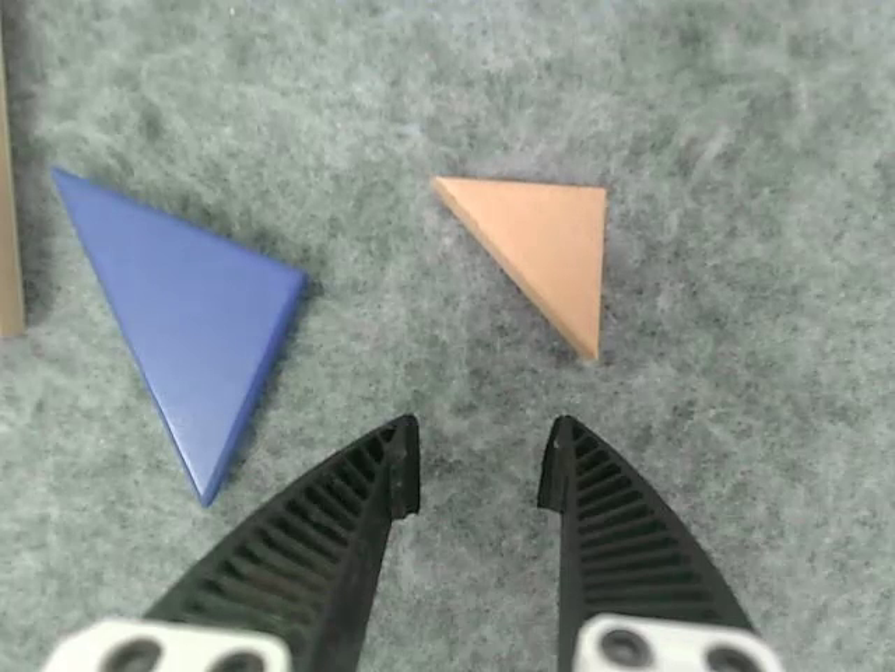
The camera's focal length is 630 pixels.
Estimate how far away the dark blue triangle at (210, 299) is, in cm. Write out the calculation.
Physical size: about 3.1 cm
Endpoints: (124, 339), (285, 265)
Apparent size = sqrt((285 - 124)^2 + (339 - 265)^2) = 177 px
Depth = focal length * physical size / apparent size = 630 * 3.1 / 177 = 11.0 cm
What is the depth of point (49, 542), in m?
0.122
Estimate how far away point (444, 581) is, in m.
0.131
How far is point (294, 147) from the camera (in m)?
0.125
